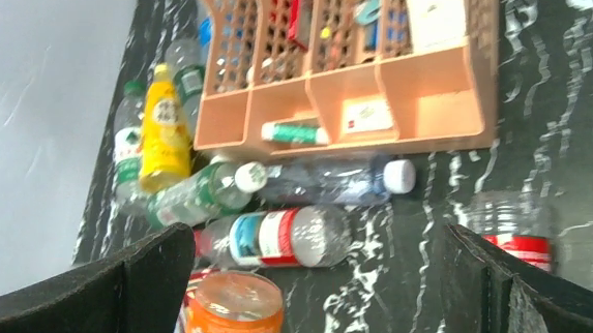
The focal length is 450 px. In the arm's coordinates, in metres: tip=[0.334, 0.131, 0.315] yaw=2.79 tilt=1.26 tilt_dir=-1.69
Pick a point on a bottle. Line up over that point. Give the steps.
Bottle: at (292, 237)
Going straight down, the gripper lands at: (524, 283)
Error right in the image ≈ -0.204 m
Error up in the image ≈ 0.053 m
Image right, in the arm's axes = (cos(yaw), sin(yaw)) = (cos(2.79), sin(2.79)) = (-0.939, 0.344)
Image up, in the arm's axes = (-sin(yaw), cos(yaw)) = (-0.344, -0.939)
Move = error right × image right + error up × image up = -0.204 × (-0.939, 0.344) + 0.053 × (-0.344, -0.939) = (0.173, -0.120) m
Target = tip + move = (0.334, 0.131) + (0.173, -0.120) = (0.507, 0.011) m
Length of the move = √(0.173² + (-0.120)²) = 0.211 m
Lined up before moving (within 0.02 m)? 0.211 ≥ 0.02, so no
